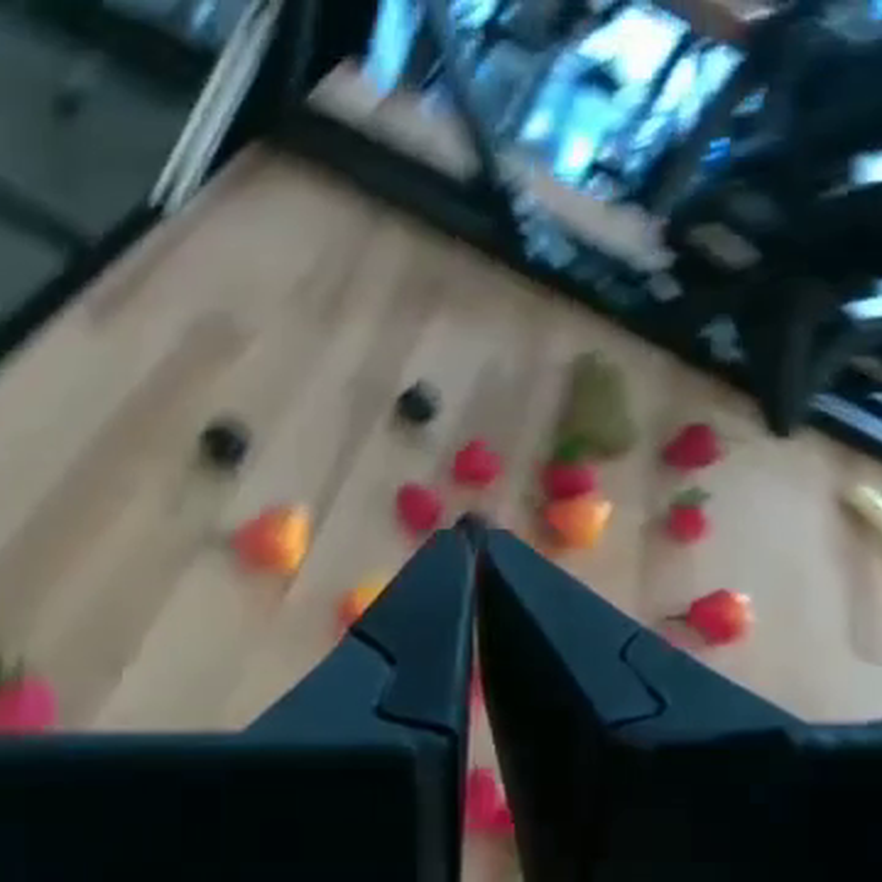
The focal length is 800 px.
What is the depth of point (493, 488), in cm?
47.5
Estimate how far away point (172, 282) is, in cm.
49.3
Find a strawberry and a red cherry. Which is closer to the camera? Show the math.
Strawberry: at (11, 697), depth ≈ 29.4 cm
Red cherry: at (692, 452), depth ≈ 53.1 cm
Comparison: 29.4 < 53.1
Closer to the camera: strawberry
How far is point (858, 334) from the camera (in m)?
0.435
